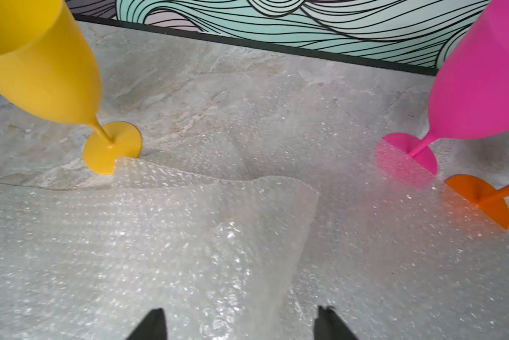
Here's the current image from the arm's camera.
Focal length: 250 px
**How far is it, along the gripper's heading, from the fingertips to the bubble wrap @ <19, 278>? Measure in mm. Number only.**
124

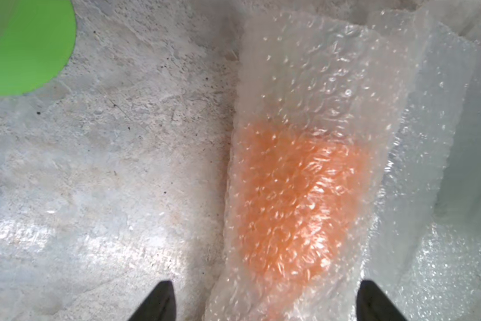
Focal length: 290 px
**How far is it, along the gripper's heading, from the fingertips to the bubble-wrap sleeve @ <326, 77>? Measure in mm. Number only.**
83

